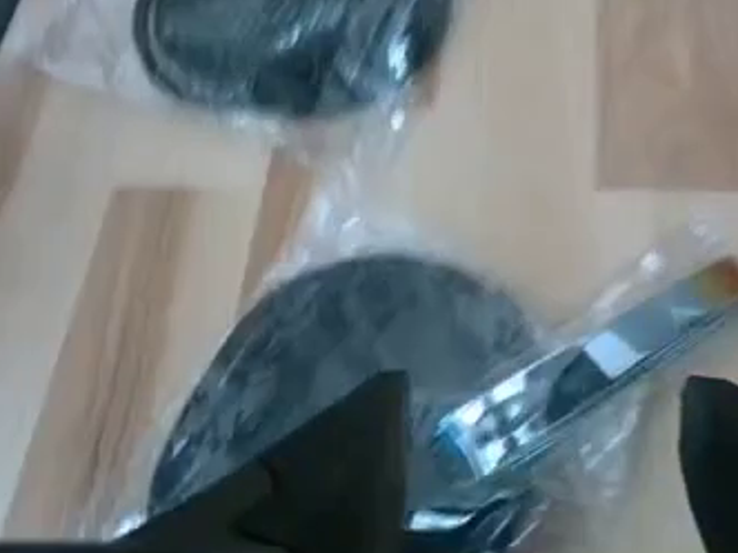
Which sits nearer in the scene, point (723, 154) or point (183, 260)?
point (723, 154)

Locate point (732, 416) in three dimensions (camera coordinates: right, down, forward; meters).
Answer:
(0.044, 0.017, 0.082)

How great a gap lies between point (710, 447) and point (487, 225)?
9.8 centimetres

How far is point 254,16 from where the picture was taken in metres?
0.22

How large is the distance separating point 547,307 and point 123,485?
10.5 centimetres

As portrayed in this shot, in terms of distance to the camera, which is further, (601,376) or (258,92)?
(258,92)

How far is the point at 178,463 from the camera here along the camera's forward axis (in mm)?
160

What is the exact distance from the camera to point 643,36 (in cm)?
19.2

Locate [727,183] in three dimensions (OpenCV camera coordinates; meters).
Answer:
(0.089, -0.023, 0.167)

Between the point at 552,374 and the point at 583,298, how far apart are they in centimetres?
2.5

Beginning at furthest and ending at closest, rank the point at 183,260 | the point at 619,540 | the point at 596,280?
the point at 183,260, the point at 596,280, the point at 619,540

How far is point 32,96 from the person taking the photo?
0.23 meters

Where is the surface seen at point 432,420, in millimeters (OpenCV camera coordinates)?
(13, 29, 146)

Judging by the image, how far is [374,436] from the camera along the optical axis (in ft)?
0.27

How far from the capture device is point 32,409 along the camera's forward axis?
186 mm

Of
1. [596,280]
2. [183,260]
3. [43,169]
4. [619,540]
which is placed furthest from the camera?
[43,169]

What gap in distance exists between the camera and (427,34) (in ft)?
0.68

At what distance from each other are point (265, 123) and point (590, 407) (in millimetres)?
120

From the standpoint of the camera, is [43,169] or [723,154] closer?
[723,154]

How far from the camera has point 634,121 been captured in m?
0.18

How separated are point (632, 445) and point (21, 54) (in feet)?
0.71

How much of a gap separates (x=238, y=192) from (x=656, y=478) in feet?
0.42

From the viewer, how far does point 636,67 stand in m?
0.19
